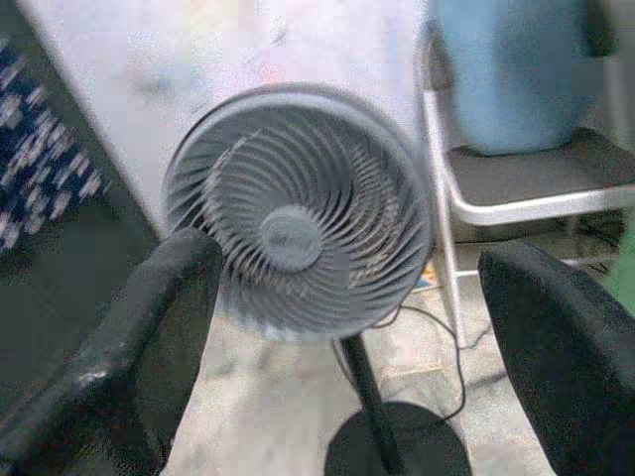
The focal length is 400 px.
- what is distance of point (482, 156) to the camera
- 98.3 cm
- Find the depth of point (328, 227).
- 36.8 cm
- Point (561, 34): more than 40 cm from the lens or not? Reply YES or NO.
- YES
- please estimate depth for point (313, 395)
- 100.9 cm
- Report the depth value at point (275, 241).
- 37.4 cm
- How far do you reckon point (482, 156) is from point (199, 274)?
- 101.6 cm
